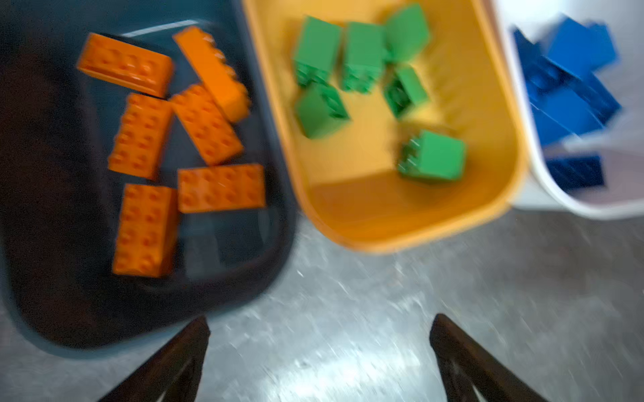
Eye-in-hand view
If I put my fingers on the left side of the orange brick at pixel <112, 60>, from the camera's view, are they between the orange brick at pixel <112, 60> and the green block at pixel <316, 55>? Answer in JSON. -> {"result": "no"}
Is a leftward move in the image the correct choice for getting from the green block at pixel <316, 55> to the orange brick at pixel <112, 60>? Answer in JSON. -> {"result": "yes"}
